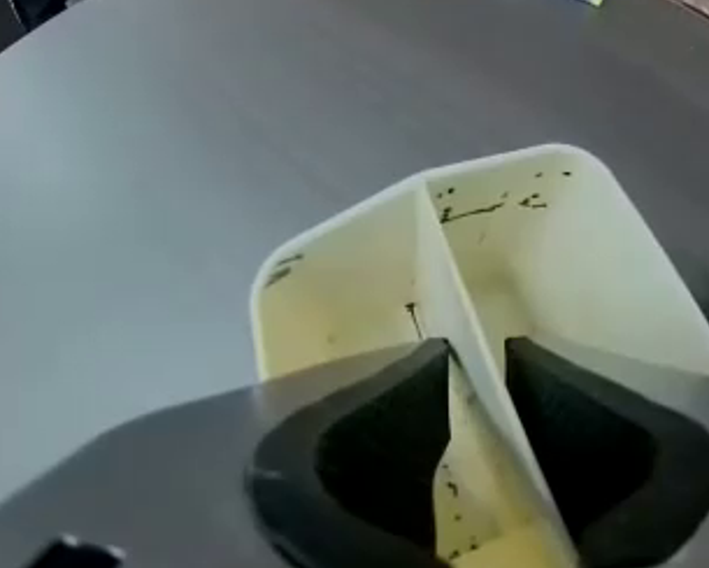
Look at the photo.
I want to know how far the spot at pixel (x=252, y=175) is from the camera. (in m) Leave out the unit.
0.231
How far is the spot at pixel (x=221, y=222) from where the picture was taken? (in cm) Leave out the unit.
22.2
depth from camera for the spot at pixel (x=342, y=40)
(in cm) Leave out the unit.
27.1
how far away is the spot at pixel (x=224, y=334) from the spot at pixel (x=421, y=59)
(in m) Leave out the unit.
0.250
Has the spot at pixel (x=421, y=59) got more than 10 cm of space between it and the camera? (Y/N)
Y
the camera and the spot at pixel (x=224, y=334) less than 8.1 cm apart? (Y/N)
N
